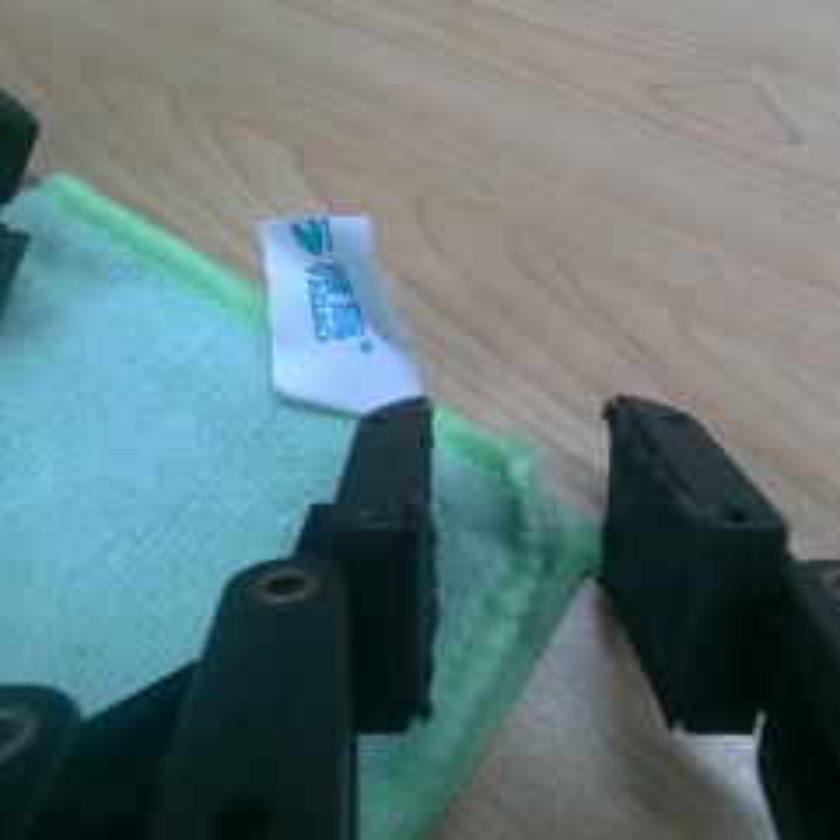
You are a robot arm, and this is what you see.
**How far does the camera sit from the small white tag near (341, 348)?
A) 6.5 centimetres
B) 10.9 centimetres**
B

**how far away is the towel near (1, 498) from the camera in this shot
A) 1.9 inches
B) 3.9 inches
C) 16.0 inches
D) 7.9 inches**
B

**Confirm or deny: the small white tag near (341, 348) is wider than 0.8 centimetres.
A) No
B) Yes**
B

